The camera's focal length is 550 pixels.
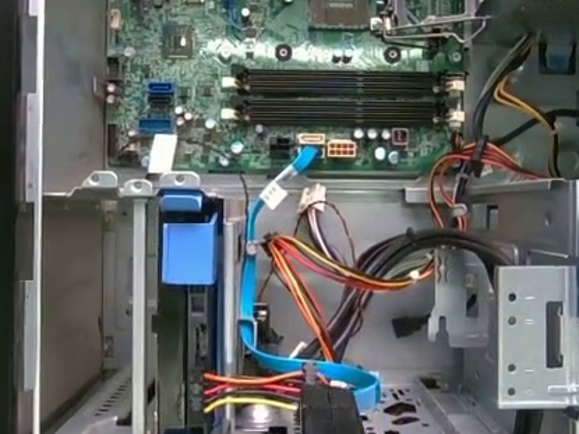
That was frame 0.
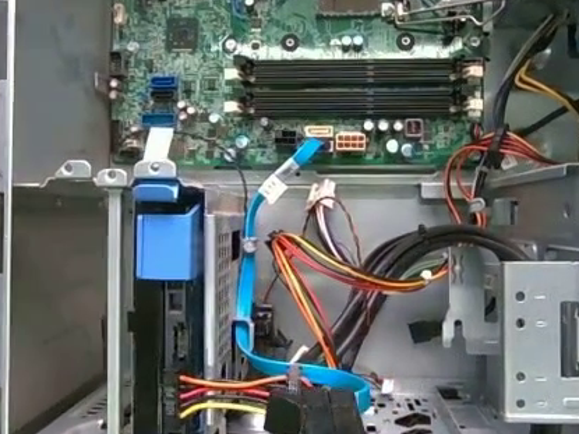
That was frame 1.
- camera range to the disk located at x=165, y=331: 23 cm
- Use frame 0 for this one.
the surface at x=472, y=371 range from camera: 37 cm
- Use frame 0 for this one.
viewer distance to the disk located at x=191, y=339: 24 cm
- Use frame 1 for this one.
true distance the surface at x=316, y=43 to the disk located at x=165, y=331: 22 cm
